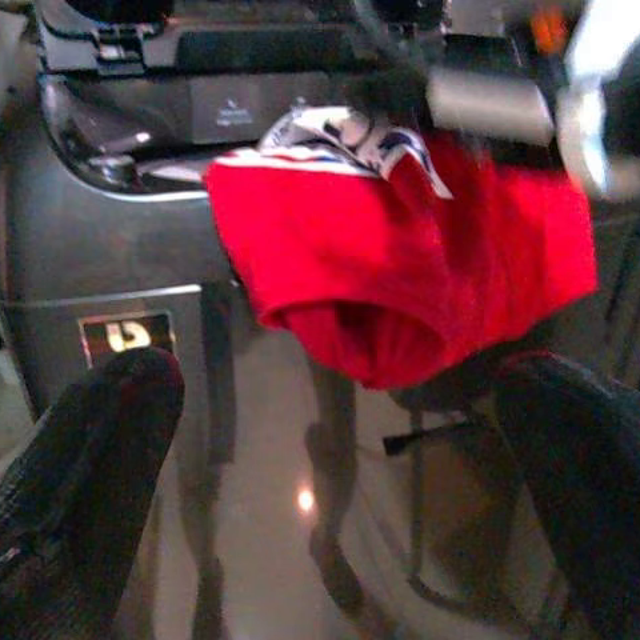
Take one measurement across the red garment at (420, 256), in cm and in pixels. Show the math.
Actual size ≈ 16.3 cm
Endpoints: (350, 108), (468, 355)
Size in pixels = √((468 - 350)² + (355 - 108)²) = 274 px
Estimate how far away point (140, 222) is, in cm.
30.0
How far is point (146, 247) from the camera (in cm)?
30.5
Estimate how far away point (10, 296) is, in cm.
30.2
